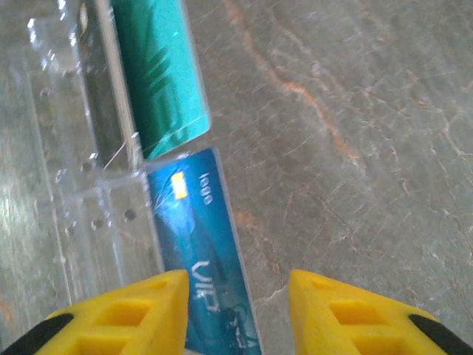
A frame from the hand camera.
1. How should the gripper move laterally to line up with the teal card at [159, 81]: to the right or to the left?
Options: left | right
left
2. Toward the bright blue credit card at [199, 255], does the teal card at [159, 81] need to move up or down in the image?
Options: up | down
down
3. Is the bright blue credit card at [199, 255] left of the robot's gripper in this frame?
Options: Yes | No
Yes
